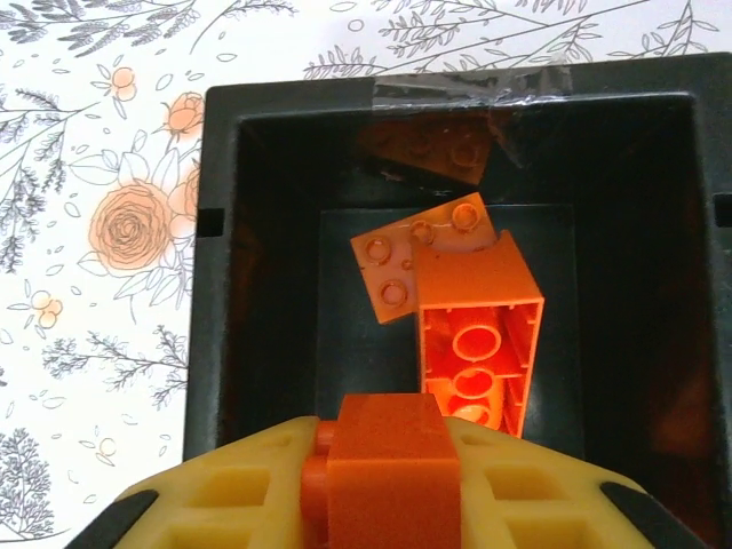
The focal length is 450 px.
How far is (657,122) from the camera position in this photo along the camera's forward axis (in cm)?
10.3

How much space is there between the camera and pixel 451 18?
0.614ft

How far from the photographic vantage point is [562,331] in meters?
0.16

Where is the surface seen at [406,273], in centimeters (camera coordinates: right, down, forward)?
(1.2, 0.0, 14.6)

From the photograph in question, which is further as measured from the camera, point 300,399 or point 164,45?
point 164,45

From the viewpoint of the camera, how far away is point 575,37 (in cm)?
17.8

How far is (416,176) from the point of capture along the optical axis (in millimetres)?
141

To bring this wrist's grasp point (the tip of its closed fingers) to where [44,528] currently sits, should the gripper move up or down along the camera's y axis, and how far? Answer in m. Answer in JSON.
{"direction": "down", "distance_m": 0.071}

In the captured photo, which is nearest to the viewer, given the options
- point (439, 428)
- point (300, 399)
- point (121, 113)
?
point (439, 428)

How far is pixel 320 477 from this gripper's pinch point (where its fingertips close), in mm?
29

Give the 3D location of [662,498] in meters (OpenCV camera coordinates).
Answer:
(0.071, 0.054, 0.107)

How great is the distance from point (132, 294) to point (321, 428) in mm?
144

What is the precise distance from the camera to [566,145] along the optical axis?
0.12 m

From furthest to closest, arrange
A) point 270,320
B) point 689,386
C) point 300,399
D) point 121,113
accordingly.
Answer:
point 121,113
point 300,399
point 270,320
point 689,386

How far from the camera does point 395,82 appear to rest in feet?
0.33

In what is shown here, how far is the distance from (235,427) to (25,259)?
6.46 inches

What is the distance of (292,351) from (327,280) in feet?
0.13

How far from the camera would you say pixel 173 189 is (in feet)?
0.64

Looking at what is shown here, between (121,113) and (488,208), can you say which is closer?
(488,208)

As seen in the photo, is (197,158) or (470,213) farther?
(197,158)

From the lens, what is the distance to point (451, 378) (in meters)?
0.13

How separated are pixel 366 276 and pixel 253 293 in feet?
0.14

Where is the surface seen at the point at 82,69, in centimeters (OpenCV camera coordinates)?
(-13.7, -9.8, 21.0)

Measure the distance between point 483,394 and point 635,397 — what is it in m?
0.04

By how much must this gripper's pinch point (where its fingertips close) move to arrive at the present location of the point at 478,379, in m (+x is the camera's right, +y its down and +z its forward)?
(0.030, -0.004, 0.036)

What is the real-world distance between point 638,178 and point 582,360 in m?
0.07

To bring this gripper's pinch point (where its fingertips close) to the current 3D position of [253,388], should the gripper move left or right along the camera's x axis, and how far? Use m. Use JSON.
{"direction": "left", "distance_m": 0.032}
